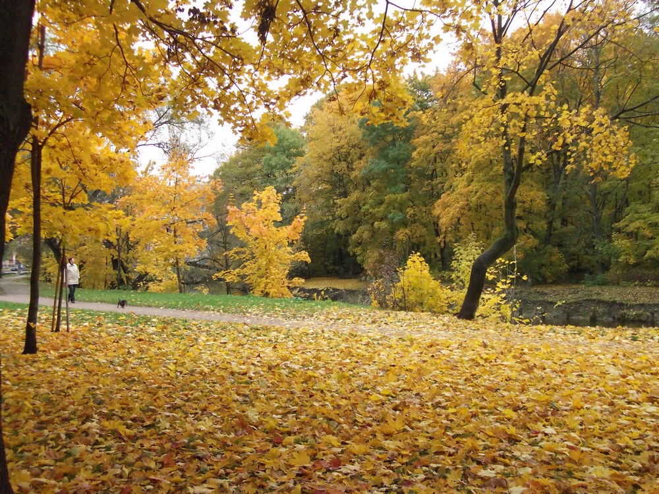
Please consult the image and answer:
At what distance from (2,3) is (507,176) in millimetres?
9486

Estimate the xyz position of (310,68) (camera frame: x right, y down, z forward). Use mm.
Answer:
(-199, -1895, 4598)

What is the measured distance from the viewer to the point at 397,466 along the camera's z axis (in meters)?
2.72

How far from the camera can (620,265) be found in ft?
69.6

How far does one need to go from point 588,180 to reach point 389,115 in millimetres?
20679

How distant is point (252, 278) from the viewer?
17.7 meters

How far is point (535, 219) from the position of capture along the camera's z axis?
837 inches

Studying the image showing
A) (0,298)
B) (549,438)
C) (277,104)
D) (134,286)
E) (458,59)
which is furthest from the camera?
(134,286)

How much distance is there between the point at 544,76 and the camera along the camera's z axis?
795 centimetres

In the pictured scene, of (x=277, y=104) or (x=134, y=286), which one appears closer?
(x=277, y=104)

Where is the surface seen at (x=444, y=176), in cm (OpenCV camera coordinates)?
(648, -395, 2445)

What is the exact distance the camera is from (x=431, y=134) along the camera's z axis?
70.7 ft

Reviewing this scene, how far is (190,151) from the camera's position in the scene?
67.7 ft

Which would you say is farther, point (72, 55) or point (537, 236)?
point (537, 236)

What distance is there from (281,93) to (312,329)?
480 cm

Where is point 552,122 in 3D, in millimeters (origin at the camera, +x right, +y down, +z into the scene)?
(4367, -2445, 8500)

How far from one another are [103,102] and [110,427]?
3082 millimetres

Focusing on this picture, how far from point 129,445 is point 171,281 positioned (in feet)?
59.2

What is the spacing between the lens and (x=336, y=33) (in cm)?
421

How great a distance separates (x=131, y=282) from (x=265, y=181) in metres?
12.2

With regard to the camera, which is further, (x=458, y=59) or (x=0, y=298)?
(x=0, y=298)

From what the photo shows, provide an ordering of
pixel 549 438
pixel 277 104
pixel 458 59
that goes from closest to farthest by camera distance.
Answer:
pixel 549 438 → pixel 277 104 → pixel 458 59

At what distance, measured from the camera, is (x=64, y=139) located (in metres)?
5.48
